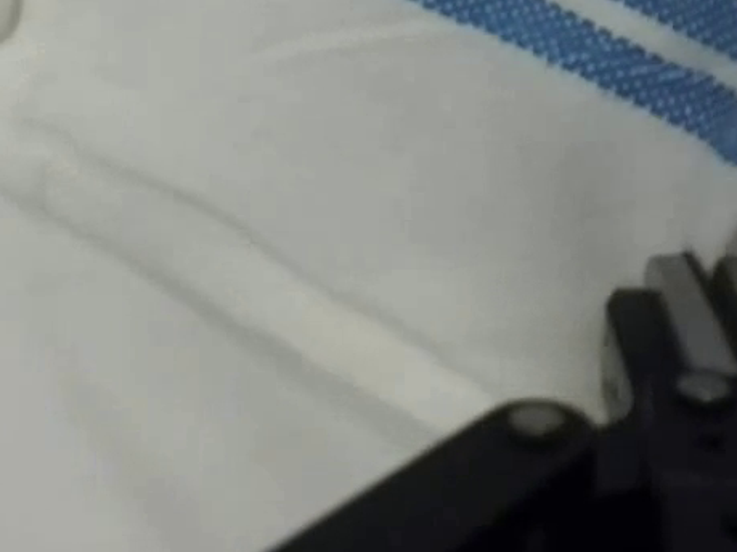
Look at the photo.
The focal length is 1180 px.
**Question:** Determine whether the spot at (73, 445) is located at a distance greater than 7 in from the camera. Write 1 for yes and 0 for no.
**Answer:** 1

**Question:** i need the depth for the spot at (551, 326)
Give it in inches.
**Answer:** Roughly 7.6 in.

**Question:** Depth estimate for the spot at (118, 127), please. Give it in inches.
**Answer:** Roughly 8.5 in from the viewpoint.

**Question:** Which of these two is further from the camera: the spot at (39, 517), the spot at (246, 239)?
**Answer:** The spot at (39, 517), it's more distant.

